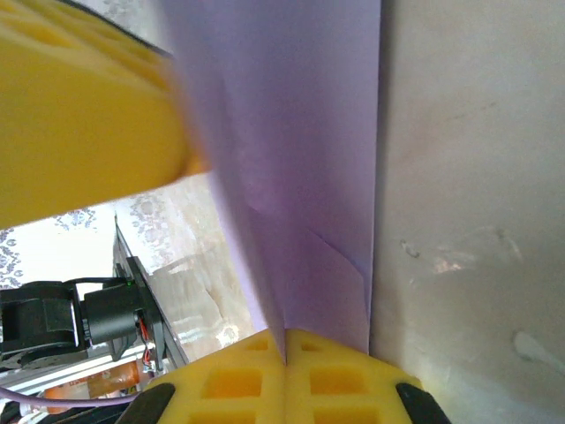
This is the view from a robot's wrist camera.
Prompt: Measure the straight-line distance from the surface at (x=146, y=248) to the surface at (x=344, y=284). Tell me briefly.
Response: About 33.2 cm apart.

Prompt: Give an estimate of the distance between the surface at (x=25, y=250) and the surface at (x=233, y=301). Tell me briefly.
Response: Best guess: 64.8 cm.

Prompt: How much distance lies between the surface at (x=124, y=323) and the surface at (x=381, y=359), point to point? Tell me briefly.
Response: ~40.2 cm

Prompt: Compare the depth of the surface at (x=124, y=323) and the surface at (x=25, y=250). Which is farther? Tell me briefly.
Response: The surface at (x=25, y=250) is more distant.

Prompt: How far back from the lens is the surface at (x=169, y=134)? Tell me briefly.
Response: Around 6.2 cm.

